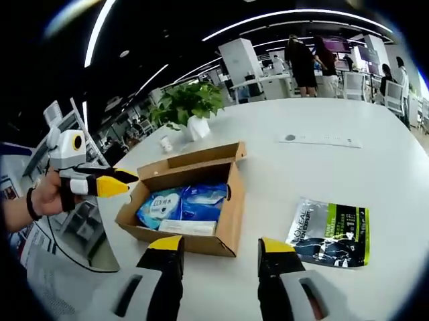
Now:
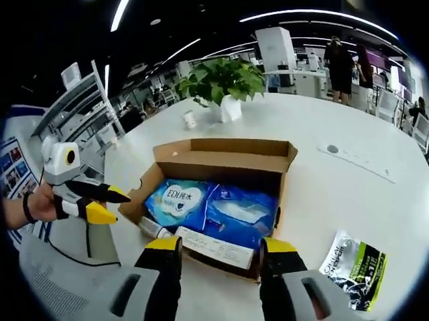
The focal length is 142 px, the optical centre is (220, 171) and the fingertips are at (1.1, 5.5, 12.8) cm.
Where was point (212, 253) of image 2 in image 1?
[186, 231]
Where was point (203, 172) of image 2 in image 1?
[177, 180]
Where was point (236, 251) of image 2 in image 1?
[203, 225]
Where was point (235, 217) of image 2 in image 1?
[202, 202]
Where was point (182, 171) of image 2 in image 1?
[162, 183]
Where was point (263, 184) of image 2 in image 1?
[221, 176]
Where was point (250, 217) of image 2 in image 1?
[213, 201]
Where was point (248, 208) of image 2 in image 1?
[212, 196]
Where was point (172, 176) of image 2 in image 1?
[155, 189]
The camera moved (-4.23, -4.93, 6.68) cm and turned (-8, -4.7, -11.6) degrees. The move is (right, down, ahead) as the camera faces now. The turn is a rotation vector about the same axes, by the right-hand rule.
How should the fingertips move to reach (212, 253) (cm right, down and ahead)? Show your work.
Same point in image 1: (186, 231)
Lens distortion: too large to triangulate
Depth by eye ≈ 15.9 cm
Right of the camera ≈ -0.9 cm
Down from the camera ≈ 10.4 cm
From the fingertips = (right, down, depth) − fingertips = (-0.9, 10.4, 15.9) − (1.1, 5.5, 12.8) = (-2.0, 4.9, 3.1) cm
Between the fingers? no
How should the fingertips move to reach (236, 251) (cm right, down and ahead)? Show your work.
Same point in image 1: (203, 225)
Lens distortion: too large to triangulate
Depth by eye ≈ 15.4 cm
Right of the camera ≈ 2.0 cm
Down from the camera ≈ 9.8 cm
From the fingertips = (right, down, depth) − fingertips = (2.0, 9.8, 15.4) − (1.1, 5.5, 12.8) = (0.9, 4.3, 2.6) cm
Between the fingers? no
